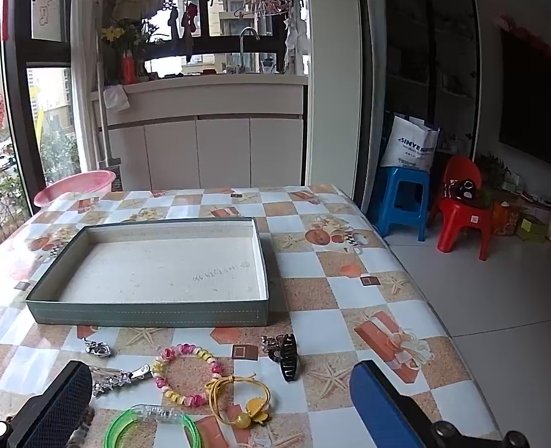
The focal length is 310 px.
- Quick one: the silver charm at [97, 348] or the red chair at [463, 212], which is farther out from the camera?
a: the red chair
b: the silver charm
- a
- Checking: how far is the blue stool at [402, 200] from my camera right now?
a: 1.8 m
b: 0.9 m
- a
- Which of the empty grey-green tray at [148, 313] and the star hair clip at [120, 379] is the camera farther from?
a: the star hair clip
b: the empty grey-green tray
- b
- The spot at [16, 53] — depth?
a: 1.2 m
b: 0.6 m
c: 0.8 m
d: 0.4 m
- c
